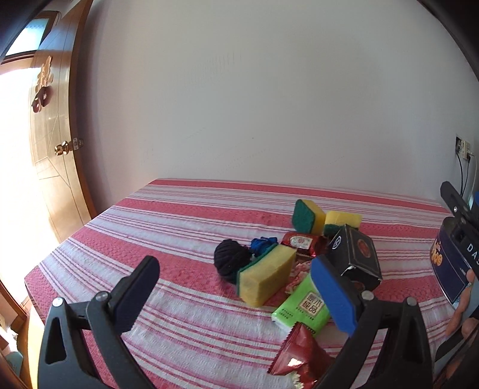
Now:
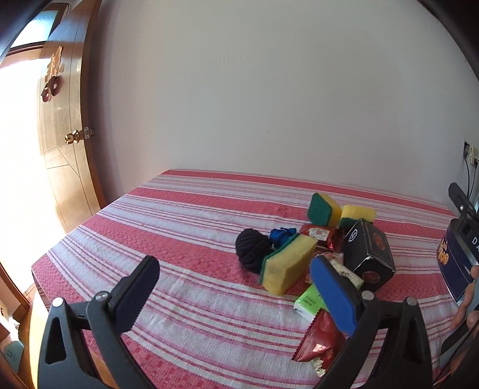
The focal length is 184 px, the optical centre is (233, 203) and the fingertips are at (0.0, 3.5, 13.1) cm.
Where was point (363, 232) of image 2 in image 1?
[347, 240]
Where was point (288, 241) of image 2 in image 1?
[265, 252]
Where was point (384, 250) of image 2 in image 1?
[369, 257]
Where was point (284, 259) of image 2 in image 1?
[258, 271]
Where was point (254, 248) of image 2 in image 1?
[231, 260]
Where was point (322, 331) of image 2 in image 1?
[298, 345]
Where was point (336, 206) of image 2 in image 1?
[320, 213]
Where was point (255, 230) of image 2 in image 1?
[234, 241]
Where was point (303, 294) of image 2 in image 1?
[280, 306]
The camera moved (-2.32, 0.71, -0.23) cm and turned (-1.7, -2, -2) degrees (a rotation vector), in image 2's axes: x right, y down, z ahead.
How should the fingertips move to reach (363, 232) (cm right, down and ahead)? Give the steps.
In image 1: (347, 240)
Lens distortion: too large to triangulate
Depth ≈ 19.3 cm
Right of the camera ≈ 16.9 cm
Down from the camera ≈ 3.7 cm
From the fingertips = (right, down, depth) - fingertips = (16.9, 3.7, 19.3) - (0.0, 3.5, 13.1) = (16.9, 0.2, 6.2) cm
Between the fingers? no
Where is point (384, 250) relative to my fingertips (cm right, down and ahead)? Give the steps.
In image 1: (369, 257)
Lens distortion: too large to triangulate
Depth ≈ 16.7 cm
Right of the camera ≈ 18.8 cm
Down from the camera ≈ 5.7 cm
From the fingertips = (right, down, depth) - fingertips = (18.8, 5.7, 16.7) - (0.0, 3.5, 13.1) = (18.8, 2.2, 3.6) cm
Between the fingers? no
